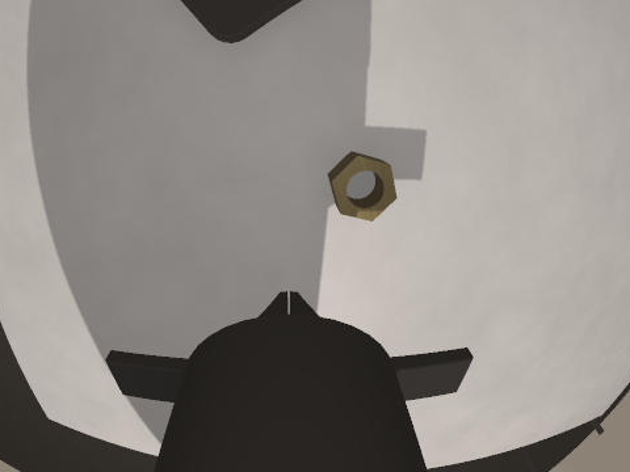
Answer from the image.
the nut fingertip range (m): 0.059
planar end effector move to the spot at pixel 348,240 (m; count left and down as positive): -0.029, -0.016
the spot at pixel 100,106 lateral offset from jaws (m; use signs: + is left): +0.089
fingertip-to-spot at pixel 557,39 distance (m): 0.205
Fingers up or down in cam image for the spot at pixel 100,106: up
